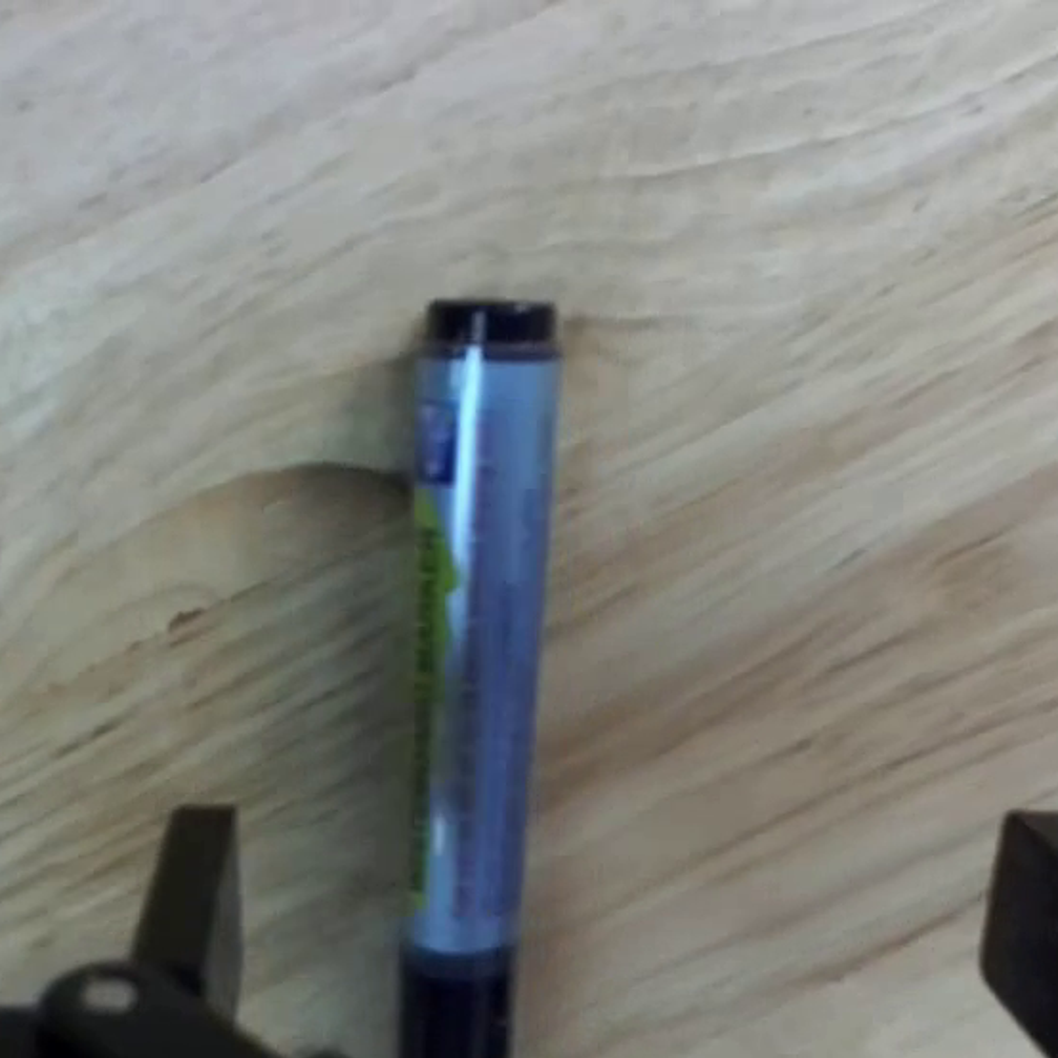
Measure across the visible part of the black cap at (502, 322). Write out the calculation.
Physical size ≈ 1.6 cm
Opposite edges: (428, 322), (556, 322)
Size in the image = 556 - 428 = 128 px
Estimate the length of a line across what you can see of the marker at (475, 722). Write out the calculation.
Physical size ≈ 1.6 cm
Opposite edges: (416, 719), (533, 725)
Size in the image = √((533 - 416)² + (725 - 719)²) = 117 px
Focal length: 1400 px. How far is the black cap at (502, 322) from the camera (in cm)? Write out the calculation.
Depth = focal length × physical size / size in the image = 1400 × 1.6 / 128 = 17.5 cm
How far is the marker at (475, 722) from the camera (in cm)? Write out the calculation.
Depth = focal length × physical size / size in the image = 1400 × 1.6 / 117 = 19.1 cm
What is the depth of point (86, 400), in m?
0.185
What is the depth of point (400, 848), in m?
0.212
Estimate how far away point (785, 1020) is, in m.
0.231
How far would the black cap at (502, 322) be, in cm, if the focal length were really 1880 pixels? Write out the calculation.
Depth = focal length × physical size / size in the image = 1880 × 1.6 / 128 = 23.5 cm
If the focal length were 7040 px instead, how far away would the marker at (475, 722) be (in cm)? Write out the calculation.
Depth = focal length × physical size / size in the image = 7040 × 1.6 / 117 = 96.3 cm
